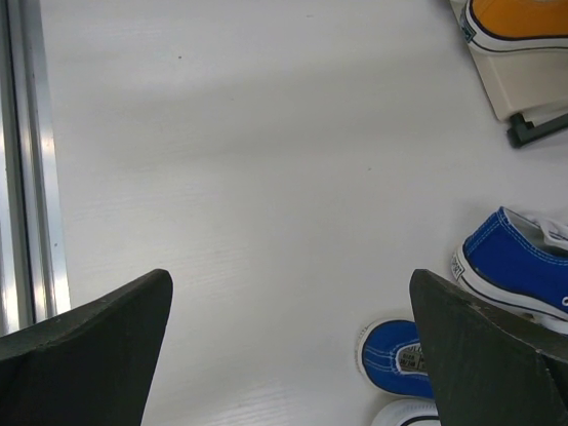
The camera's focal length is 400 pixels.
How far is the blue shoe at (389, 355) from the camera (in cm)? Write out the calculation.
Physical size ≈ 6.2 cm
Endpoints: (380, 320), (399, 394)
Apparent size = √((399 − 380)² + (394 − 320)²) = 76 px
Distance from the camera = focal length × physical size ÷ apparent size = 400 × 6.2 ÷ 76 = 32.6 cm
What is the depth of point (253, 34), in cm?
42.7
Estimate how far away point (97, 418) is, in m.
0.095
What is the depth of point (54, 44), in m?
0.396
